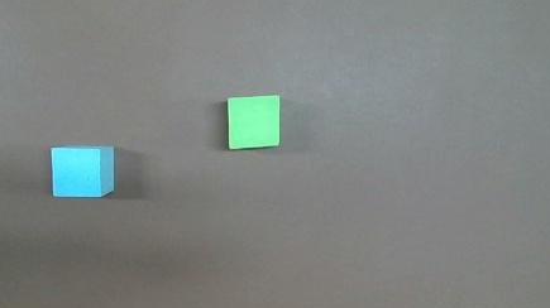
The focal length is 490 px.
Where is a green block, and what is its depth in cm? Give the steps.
Location: (252, 115)
Endpoints: (254, 96), (254, 147)
Size in the image = 147 - 96 = 51 px
True size ≈ 5.9 cm
Distance = focal length * true size / size in the image = 490 * 5.9 / 51 = 56.7 cm
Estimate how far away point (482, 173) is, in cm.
62.9
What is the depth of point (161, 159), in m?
0.644
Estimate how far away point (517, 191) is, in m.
0.631
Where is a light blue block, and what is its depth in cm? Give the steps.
Location: (84, 169)
Endpoints: (52, 172), (113, 172)
Size in the image = 113 - 52 = 61 px
True size ≈ 7.2 cm
Distance = focal length * true size / size in the image = 490 * 7.2 / 61 = 57.8 cm
